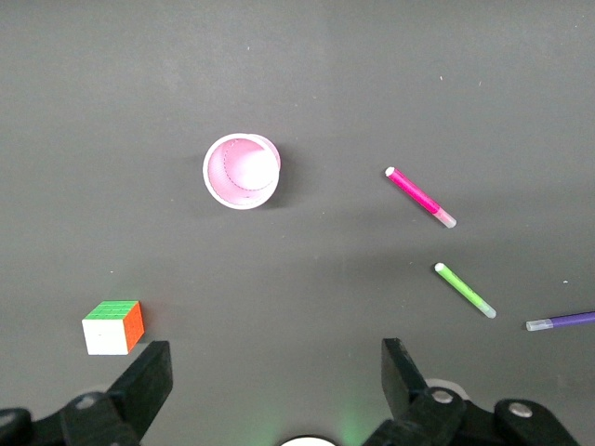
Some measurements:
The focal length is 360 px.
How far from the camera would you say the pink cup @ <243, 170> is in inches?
20.2 in
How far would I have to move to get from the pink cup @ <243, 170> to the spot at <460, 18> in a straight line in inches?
13.8 in
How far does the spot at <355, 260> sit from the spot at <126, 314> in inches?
14.0 in
